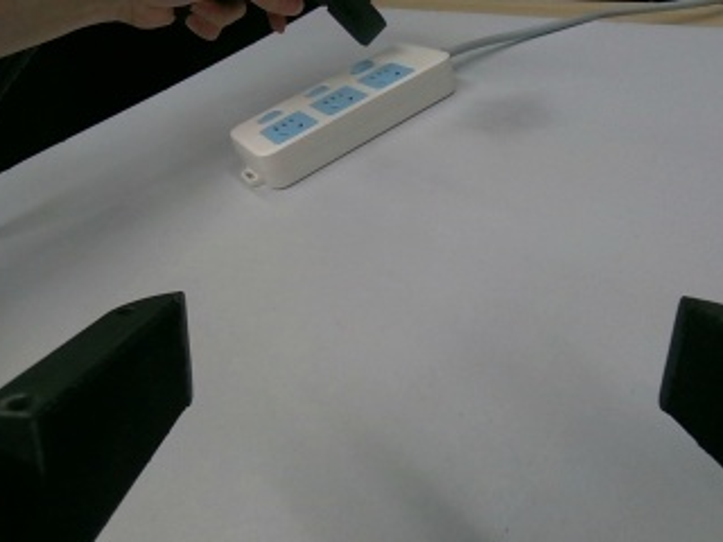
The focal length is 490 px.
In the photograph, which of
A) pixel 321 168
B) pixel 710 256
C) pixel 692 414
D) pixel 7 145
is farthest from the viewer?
pixel 7 145

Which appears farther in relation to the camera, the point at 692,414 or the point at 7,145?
the point at 7,145

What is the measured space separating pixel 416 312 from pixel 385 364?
0.030 meters

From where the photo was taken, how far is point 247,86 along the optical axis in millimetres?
490

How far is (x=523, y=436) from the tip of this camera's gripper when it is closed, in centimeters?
9.3

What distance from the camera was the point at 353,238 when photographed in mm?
277

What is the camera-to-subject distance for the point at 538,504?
0.157 meters

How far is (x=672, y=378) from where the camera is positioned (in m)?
0.084

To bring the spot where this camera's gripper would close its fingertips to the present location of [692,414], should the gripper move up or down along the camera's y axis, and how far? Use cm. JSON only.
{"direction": "down", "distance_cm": 1.8}

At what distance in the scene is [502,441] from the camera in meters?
0.175

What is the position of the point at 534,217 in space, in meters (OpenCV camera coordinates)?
(0.088, -0.027, 0.247)

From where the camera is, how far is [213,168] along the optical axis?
0.387 m

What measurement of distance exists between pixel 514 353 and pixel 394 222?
0.357 feet

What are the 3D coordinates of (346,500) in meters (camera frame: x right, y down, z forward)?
(-0.005, 0.083, 0.177)

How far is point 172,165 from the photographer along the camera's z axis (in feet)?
1.355

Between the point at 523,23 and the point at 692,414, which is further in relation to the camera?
the point at 523,23

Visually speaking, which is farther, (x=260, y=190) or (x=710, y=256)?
(x=260, y=190)

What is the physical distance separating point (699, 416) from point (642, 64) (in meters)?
0.310

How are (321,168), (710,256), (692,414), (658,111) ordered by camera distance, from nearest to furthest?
1. (692,414)
2. (710,256)
3. (658,111)
4. (321,168)

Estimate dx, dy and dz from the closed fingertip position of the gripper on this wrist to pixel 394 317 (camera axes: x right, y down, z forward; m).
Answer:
(0.004, 0.015, 0.117)

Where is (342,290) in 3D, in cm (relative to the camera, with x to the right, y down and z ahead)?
(-1.0, 1.0, 25.2)

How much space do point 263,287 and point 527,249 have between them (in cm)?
14.0

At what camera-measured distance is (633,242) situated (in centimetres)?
21.8

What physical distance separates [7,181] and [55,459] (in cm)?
55.2

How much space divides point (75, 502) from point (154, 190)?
36.0cm

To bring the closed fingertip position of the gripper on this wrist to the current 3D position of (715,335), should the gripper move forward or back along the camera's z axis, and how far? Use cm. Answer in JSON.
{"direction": "back", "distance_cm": 3.7}

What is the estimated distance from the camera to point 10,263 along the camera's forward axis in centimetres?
37.3
